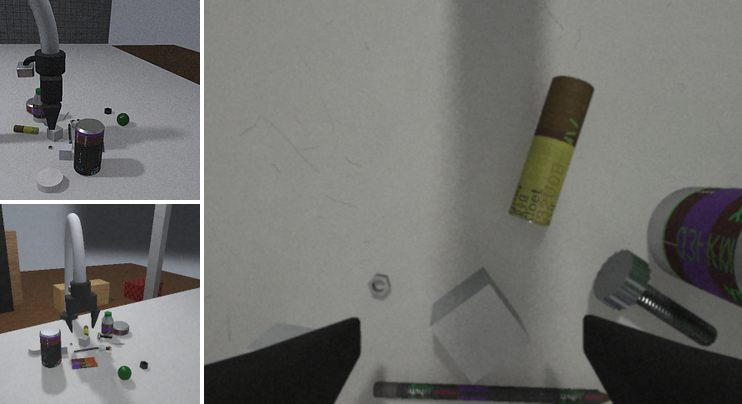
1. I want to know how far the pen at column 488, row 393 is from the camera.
That's 19.7 centimetres.
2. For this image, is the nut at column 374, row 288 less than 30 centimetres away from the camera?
Yes.
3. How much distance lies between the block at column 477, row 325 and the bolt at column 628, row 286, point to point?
I'd say 7.2 centimetres.
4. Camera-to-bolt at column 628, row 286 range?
Around 17.5 centimetres.
